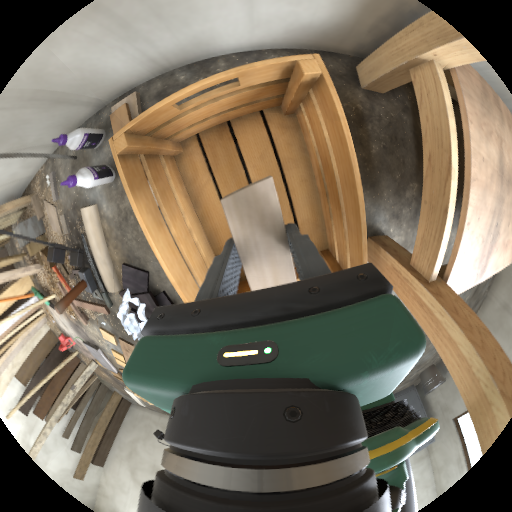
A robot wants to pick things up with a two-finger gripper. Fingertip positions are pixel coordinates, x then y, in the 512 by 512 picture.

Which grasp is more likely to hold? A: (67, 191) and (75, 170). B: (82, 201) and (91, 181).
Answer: A

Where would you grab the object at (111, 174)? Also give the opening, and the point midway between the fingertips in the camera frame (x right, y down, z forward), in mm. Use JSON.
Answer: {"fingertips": [[69, 194], [76, 170]], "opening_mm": 67, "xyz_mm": [-415, -166, 237]}

